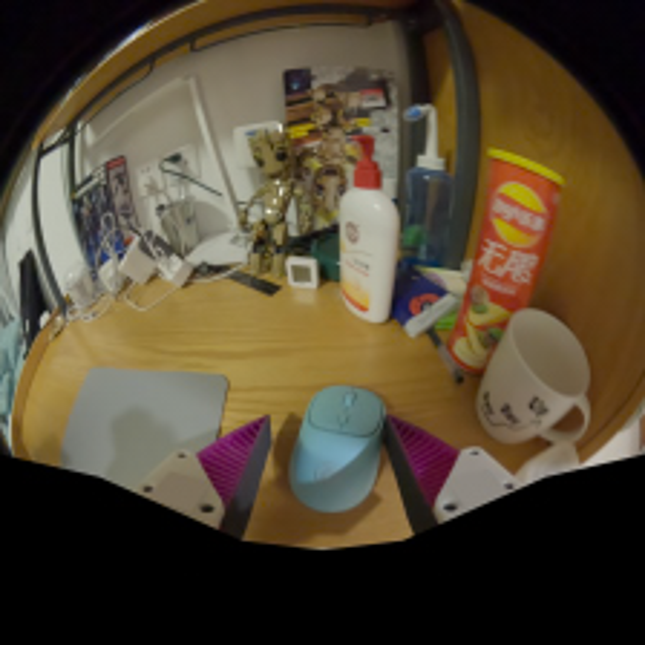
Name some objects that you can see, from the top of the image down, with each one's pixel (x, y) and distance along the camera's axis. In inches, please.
1. gold figurine: [272, 151]; 12.2 in
2. white pump bottle: [370, 223]; 8.5 in
3. blue transparent bottle: [424, 234]; 13.4 in
4. white power adapter: [136, 263]; 15.2 in
5. white power adapter: [174, 269]; 14.5 in
6. small white square clock: [300, 272]; 13.6 in
7. red chip can: [493, 295]; 6.7 in

